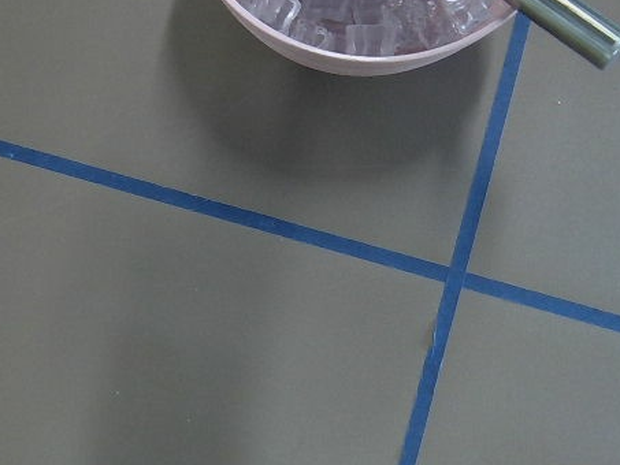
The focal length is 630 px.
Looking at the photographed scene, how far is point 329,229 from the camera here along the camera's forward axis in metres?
0.396

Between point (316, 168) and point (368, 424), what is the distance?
0.159 meters

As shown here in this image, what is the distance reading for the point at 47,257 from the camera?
0.385 m

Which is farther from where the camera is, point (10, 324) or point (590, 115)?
point (590, 115)

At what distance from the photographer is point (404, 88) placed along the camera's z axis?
40.8 centimetres

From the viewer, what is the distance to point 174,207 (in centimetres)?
39.2

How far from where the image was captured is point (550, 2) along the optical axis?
0.295 meters

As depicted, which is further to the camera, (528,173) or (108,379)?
(528,173)

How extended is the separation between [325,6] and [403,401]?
0.237 meters

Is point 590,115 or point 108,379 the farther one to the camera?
point 590,115

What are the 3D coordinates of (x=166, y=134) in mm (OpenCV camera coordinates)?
(-91, -62, 396)

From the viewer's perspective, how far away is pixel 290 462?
38.1 centimetres

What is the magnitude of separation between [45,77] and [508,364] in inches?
13.43

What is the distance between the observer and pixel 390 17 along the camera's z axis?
35.1cm

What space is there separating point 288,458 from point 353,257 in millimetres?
127

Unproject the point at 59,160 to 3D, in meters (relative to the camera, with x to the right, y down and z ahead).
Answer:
(-0.159, -0.046, 0.391)

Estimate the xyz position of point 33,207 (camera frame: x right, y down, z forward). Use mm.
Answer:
(-174, -16, 387)

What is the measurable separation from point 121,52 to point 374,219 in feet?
0.639

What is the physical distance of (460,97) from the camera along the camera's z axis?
0.409 metres

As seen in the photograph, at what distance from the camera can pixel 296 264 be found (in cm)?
39.3

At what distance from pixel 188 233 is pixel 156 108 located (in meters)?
0.083
